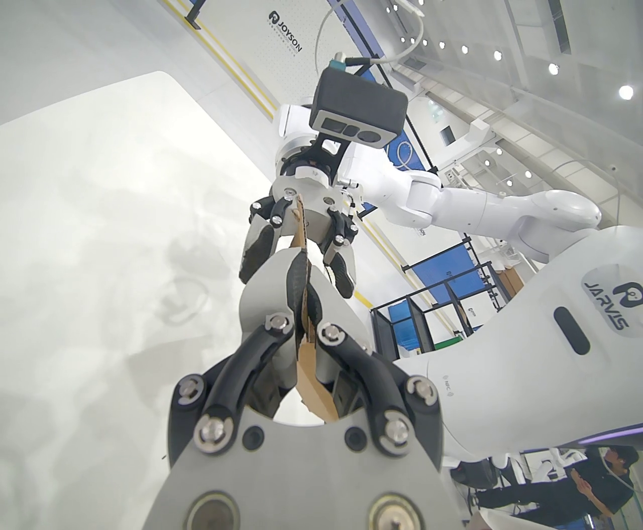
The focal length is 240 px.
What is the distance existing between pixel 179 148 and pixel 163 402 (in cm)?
42.2

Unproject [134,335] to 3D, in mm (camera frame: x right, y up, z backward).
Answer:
(-190, -73, -257)

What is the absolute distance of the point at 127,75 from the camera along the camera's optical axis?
1248 mm

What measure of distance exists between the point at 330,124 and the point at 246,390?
18.3 centimetres

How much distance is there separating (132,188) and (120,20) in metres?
2.081

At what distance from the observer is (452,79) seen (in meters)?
4.798

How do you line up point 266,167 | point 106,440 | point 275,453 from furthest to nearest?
point 266,167, point 106,440, point 275,453

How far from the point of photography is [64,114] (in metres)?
0.284

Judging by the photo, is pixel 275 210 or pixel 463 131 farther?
pixel 463 131

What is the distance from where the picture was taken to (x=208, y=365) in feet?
1.015

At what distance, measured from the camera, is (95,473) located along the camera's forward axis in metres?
0.181

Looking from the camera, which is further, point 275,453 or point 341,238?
point 341,238

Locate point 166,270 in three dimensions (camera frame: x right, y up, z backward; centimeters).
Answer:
(-19.0, -0.2, -32.0)

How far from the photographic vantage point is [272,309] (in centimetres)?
10.0

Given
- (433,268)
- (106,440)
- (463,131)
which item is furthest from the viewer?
(463,131)

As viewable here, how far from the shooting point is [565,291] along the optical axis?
316mm

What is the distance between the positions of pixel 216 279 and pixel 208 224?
0.105 metres

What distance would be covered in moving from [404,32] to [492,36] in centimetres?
208.7

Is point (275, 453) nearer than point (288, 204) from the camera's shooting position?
Yes

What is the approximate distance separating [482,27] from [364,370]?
5936mm

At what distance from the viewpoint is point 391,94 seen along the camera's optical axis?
0.545 feet

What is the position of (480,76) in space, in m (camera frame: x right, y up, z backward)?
(3.395, 3.785, -4.366)

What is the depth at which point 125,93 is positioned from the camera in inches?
15.11
